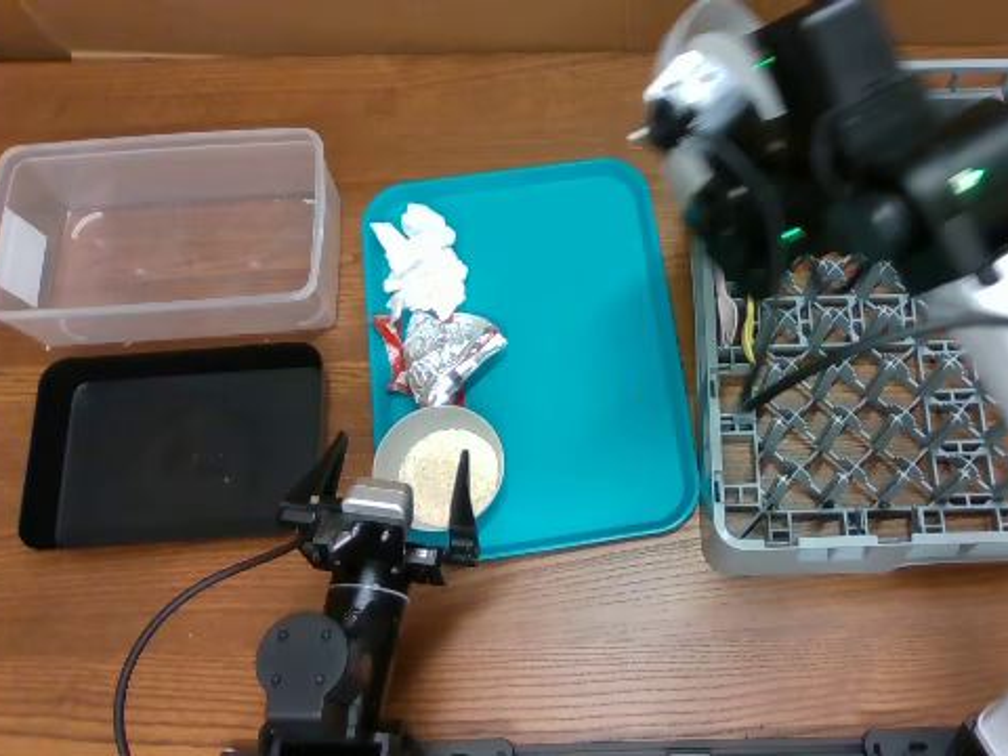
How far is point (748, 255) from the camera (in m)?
0.561
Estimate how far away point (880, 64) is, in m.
0.441
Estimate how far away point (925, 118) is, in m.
0.452
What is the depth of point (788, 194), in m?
0.511
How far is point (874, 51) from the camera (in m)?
0.439
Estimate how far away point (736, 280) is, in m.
0.558
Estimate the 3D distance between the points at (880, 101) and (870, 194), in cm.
5.7
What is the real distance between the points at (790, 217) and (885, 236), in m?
0.119
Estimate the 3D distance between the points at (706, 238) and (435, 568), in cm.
31.6
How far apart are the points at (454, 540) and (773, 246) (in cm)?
33.6
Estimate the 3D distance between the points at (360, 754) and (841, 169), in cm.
48.5
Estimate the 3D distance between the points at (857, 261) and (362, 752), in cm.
46.5
